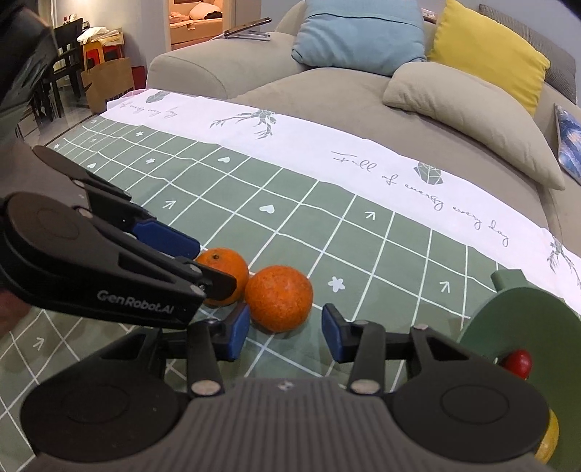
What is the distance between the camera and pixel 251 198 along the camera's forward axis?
279mm

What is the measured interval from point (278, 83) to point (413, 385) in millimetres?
662

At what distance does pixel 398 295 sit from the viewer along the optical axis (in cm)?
21.2

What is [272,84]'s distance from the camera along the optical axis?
0.57 m

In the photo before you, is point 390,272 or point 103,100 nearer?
point 390,272

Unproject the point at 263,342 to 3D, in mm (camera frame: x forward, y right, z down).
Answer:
(181, -16, 68)

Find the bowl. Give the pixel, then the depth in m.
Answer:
(508, 320), 0.136 m

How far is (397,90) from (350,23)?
44.0 centimetres

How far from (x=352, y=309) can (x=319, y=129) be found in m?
0.30

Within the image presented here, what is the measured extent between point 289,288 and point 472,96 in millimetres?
570

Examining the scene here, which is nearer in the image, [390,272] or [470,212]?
[390,272]

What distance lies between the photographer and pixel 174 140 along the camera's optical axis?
35.8 cm

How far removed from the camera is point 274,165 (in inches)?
12.71

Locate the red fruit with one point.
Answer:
(517,364)

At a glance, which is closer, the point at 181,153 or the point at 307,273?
the point at 307,273

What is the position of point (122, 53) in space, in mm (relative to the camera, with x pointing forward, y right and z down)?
(1464, -1300, -1522)

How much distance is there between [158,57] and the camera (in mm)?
542

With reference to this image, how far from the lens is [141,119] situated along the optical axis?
0.42 metres

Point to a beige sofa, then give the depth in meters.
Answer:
[327, 84], 0.566 meters

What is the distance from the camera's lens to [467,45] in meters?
0.55
